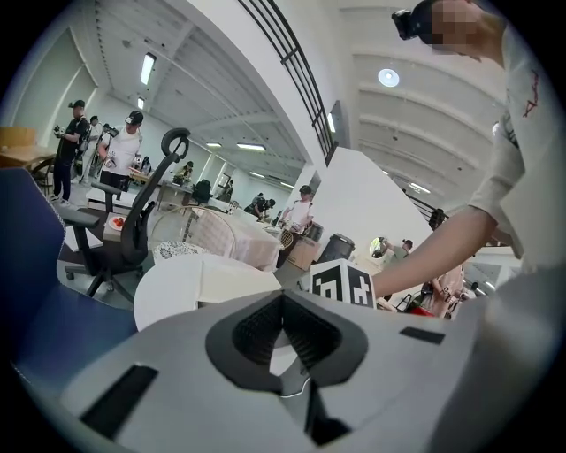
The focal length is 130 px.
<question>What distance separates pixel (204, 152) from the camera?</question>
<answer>454.2 centimetres, roughly.</answer>
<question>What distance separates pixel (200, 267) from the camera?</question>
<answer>30.8 centimetres, roughly.</answer>
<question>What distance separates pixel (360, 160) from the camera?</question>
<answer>333.6 centimetres, roughly.</answer>
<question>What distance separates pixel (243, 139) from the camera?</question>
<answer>368.2 centimetres, roughly.</answer>
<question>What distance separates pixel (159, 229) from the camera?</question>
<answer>193.9 centimetres, roughly.</answer>
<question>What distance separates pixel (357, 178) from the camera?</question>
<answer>331.8 centimetres, roughly.</answer>
